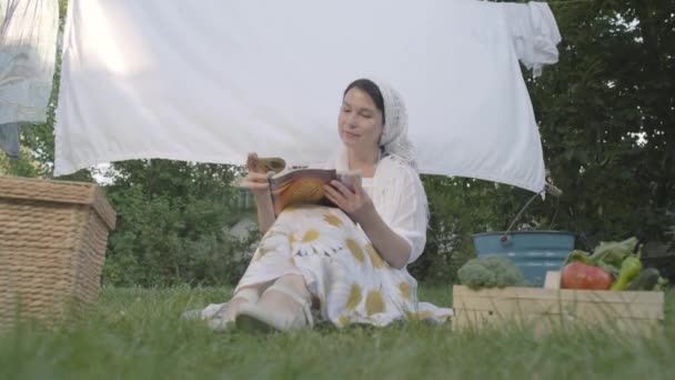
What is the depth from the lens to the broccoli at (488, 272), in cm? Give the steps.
Opposite edges: (457, 276), (522, 272)
Real span across the line of sight: about 12.5 cm
Span in pixels = sqrt((522 - 457)^2 + (276 - 272)^2) = 65 px
Focal length: about 840 px
Depth = focal length * real span / span in pixels = 840 * 12.5 / 65 = 161.5 cm
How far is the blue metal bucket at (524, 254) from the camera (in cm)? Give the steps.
Opposite edges: (474, 248), (574, 245)
Real span across the line of sight: about 37.8 cm
Span in pixels = sqrt((574 - 474)^2 + (248 - 245)^2) = 100 px
Depth = focal length * real span / span in pixels = 840 * 37.8 / 100 = 317.5 cm
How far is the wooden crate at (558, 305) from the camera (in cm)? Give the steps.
Opposite edges: (452, 306), (663, 313)
Real span across the line of sight: about 36.4 cm
Span in pixels = sqrt((663 - 452)^2 + (313 - 306)^2) = 211 px
Depth = focal length * real span / span in pixels = 840 * 36.4 / 211 = 144.9 cm
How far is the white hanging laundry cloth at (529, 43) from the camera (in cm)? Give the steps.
Opposite edges: (516, 3), (538, 76)
Real span across the line of sight: about 30.1 cm
Span in pixels = sqrt((538 - 516)^2 + (76 - 3)^2) = 76 px
Depth = focal length * real span / span in pixels = 840 * 30.1 / 76 = 332.7 cm
